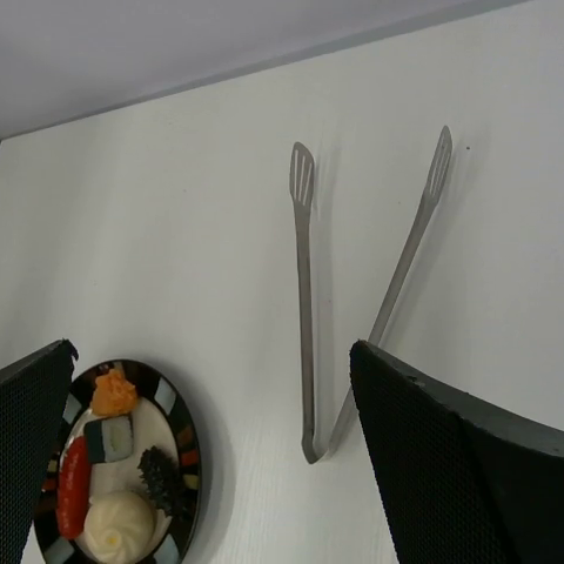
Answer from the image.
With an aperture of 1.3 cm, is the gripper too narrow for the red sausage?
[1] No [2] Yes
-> 2
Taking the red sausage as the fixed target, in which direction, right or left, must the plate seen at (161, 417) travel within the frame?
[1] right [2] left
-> 2
